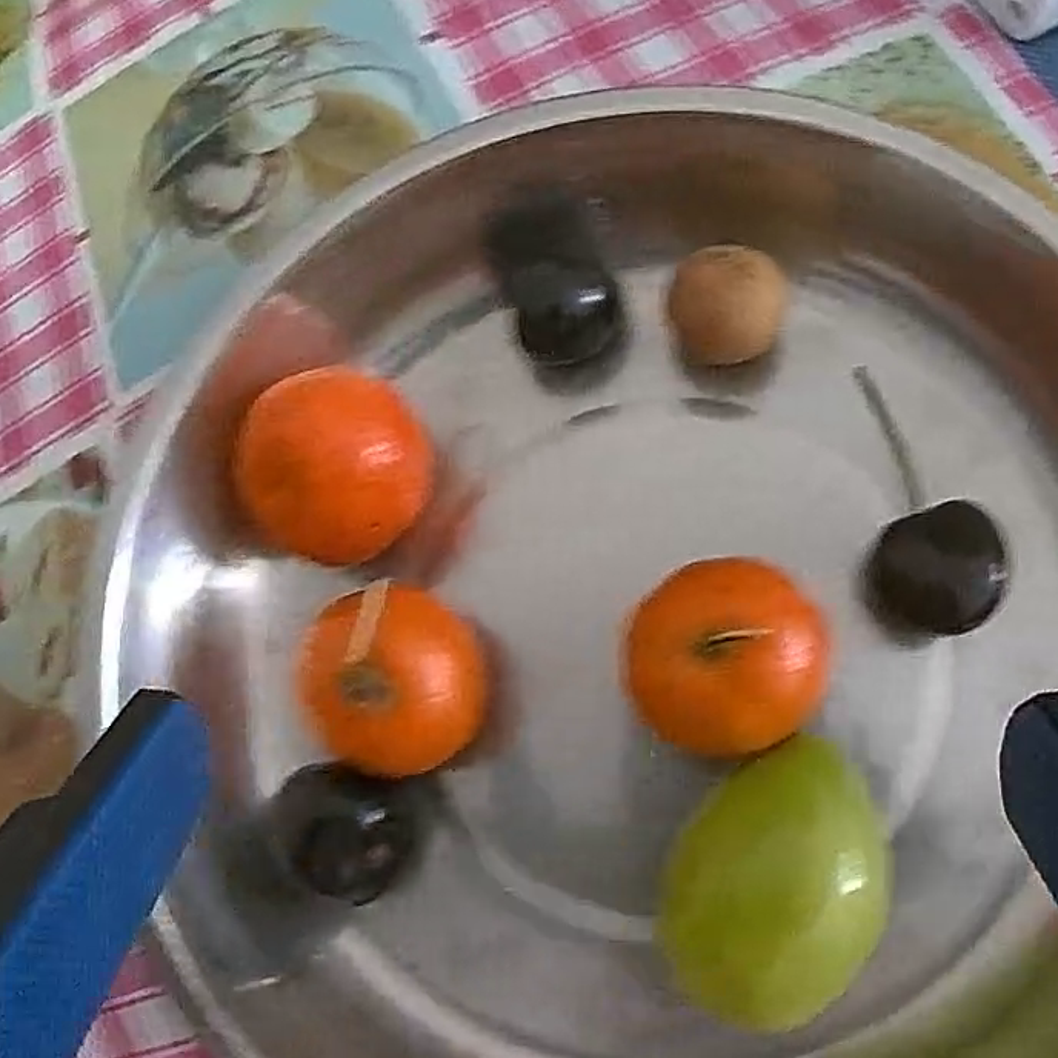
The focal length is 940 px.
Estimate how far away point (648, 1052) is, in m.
0.158
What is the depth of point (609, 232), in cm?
20.7
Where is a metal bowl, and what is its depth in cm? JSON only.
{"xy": [488, 1041], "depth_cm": 16.1}
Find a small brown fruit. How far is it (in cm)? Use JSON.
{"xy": [726, 306], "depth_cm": 18.6}
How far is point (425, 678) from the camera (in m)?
0.162
